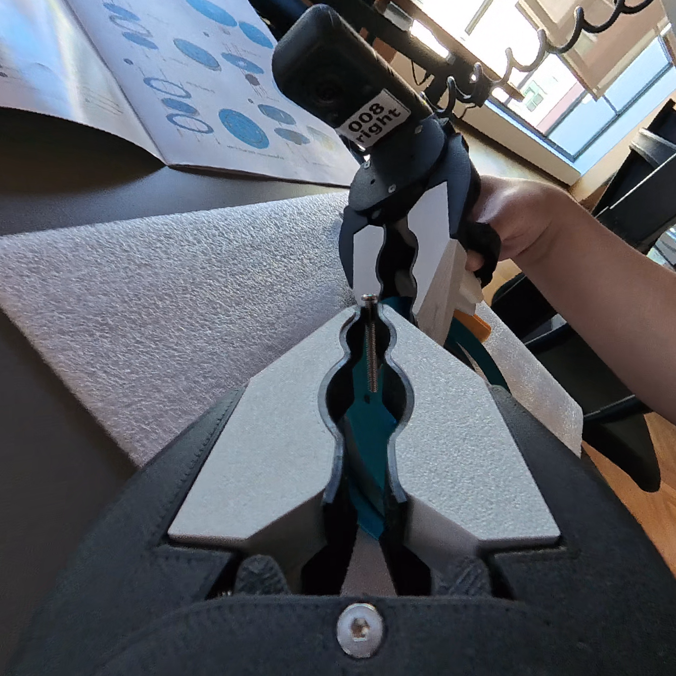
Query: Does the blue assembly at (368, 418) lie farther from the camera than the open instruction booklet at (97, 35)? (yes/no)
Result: no
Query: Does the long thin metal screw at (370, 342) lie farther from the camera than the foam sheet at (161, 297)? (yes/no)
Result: no
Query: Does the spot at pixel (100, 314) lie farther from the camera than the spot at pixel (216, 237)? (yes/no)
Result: no
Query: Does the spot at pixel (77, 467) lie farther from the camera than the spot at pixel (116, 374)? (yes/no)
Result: no
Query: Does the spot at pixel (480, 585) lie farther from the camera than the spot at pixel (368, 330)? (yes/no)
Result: no
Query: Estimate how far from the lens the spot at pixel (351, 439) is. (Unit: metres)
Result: 0.155 m
